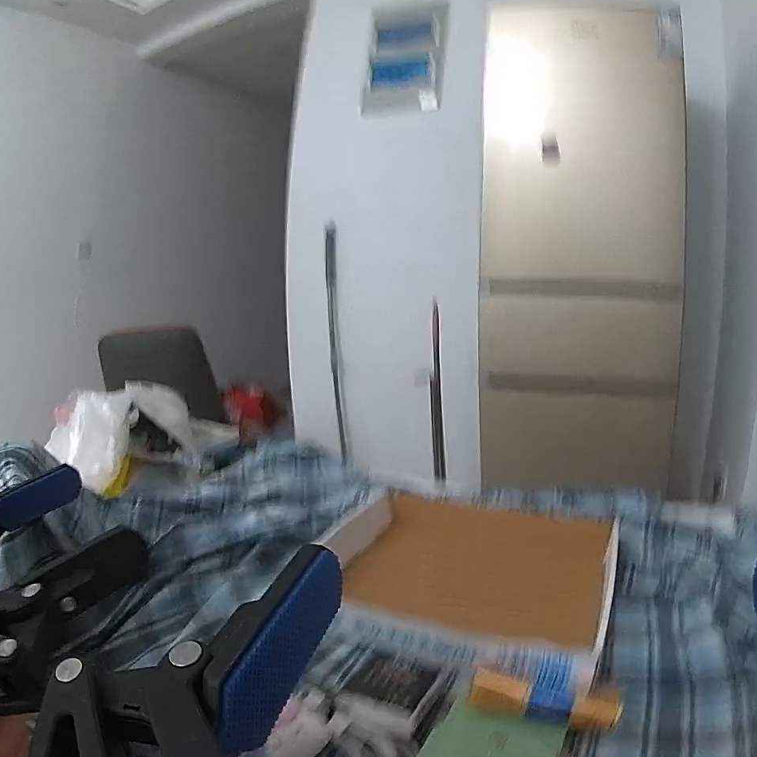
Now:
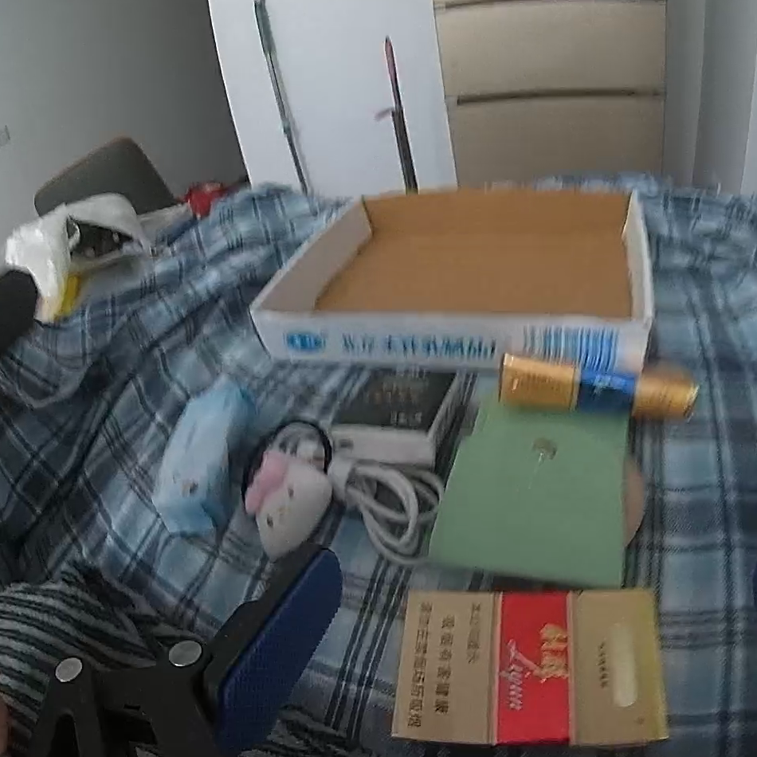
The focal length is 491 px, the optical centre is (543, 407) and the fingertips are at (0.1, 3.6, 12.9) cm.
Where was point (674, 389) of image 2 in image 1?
[604, 710]
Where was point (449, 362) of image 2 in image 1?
[437, 659]
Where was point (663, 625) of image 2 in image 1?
out of view
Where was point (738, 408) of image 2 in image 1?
[669, 722]
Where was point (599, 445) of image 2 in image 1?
[539, 744]
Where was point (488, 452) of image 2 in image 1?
[454, 736]
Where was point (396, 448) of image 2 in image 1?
[384, 720]
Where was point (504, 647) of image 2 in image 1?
out of view
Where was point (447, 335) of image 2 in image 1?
[439, 637]
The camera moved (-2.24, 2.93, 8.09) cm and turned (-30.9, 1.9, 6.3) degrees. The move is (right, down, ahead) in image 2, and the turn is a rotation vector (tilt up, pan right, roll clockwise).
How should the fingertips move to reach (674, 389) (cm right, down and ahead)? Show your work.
In image 1: (604, 710)
Lens distortion: too large to triangulate
Depth ≈ 23.7 cm
Right of the camera ≈ 6.5 cm
Down from the camera ≈ -0.9 cm
From the fingertips = (right, down, depth) − fingertips = (6.5, -0.9, 23.7) − (0.1, 3.6, 12.9) = (6.4, -4.5, 10.8) cm
If I closed now, would that point be between the fingertips? no
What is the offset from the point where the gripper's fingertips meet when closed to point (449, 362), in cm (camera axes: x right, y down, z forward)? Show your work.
In image 1: (437, 659)
Lens distortion: too large to triangulate
Depth ≈ 26.3 cm
Right of the camera = (x − centre x) × depth / focal length = (449 − 543) × 26.3 / 491 = -5.0 cm
Down from the camera = (y − centre y) × depth / focal length = (362 − 407) × 26.3 / 491 = -2.4 cm
From the fingertips = (right, down, depth) − fingertips = (-5.0, -2.4, 26.3) − (0.1, 3.6, 12.9) = (-5.1, -6.0, 13.4) cm
If I closed now, would that point be between the fingertips? no
